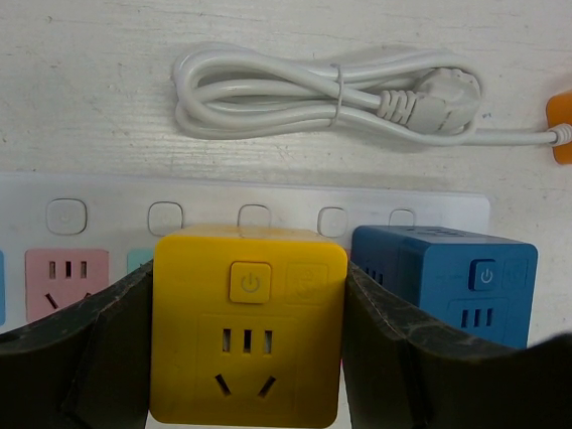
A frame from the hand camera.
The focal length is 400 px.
> The yellow cube near (244, 281) — depth?
A: 252 mm B: 115 mm
B
> Tell me: the power strip near (103, 195) or the point at (219, 134), which is nearer the camera?
A: the point at (219, 134) B: the power strip near (103, 195)
B
> Find the depth of the point at (481, 56).
A: 520 mm B: 132 mm C: 262 mm
C
> Along the viewing direction, how far away is the point at (531, 155)?
A: 282 mm B: 133 mm C: 1281 mm D: 601 mm
A
> Now determine: the point at (117, 76) or the point at (533, 31), which is farther from the camera?
A: the point at (117, 76) B: the point at (533, 31)
B
